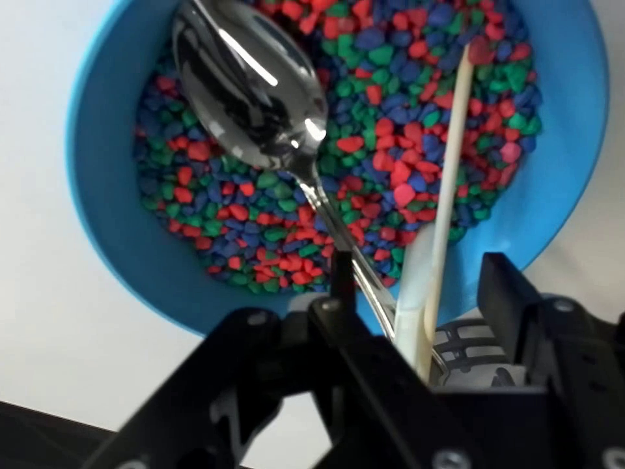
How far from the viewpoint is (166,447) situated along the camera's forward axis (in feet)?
0.263

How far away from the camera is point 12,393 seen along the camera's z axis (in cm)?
31.6

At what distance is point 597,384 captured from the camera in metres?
0.087

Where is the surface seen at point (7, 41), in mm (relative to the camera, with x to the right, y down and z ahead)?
(-111, -71, 179)

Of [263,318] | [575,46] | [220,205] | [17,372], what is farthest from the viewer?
[17,372]

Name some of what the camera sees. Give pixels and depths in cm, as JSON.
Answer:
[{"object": "thin white straw", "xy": [449, 163], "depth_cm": 17.5}, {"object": "blue bowl", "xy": [107, 176], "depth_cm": 15.8}, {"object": "metal spoon", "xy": [263, 98], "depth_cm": 15.3}, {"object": "wider white utensil", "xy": [415, 273], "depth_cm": 19.7}]

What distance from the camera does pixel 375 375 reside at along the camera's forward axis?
9.0 centimetres

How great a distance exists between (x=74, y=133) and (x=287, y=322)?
0.078 meters

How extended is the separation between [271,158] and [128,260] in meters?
0.061

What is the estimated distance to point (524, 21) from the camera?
151 millimetres

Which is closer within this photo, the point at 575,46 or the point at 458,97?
the point at 575,46

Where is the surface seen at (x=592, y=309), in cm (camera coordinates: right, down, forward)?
(20.7, 5.6, 34.5)

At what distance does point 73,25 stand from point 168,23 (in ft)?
0.188

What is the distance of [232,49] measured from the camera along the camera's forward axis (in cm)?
14.2

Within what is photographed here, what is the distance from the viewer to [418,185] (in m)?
0.183

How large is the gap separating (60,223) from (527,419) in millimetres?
220

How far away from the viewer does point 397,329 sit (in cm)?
19.1
